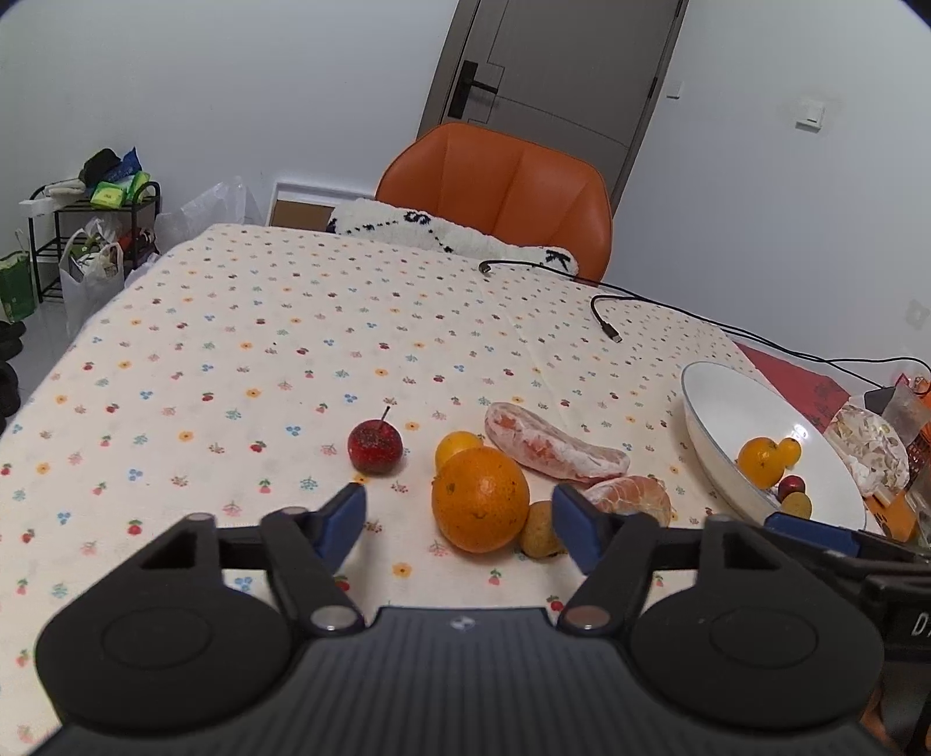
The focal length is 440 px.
Width-wise, the red fruit near (376,447) comes in at 2.5 centimetres.
Between the red fruit near (376,447) and the cloth near (363,218), the nearer to the camera turns out to be the red fruit.
